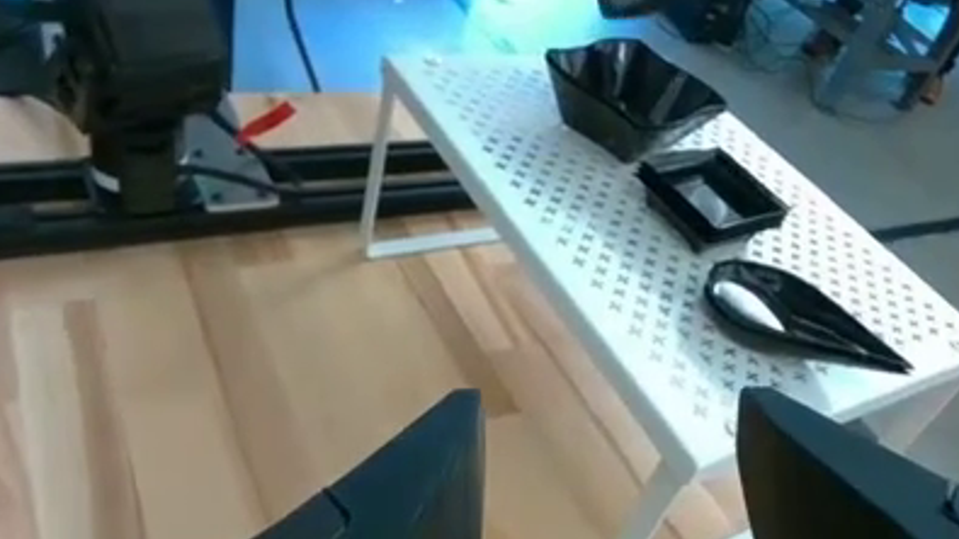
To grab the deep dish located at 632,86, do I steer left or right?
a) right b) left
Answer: a
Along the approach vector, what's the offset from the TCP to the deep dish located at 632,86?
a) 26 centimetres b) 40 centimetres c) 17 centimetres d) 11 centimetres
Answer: b
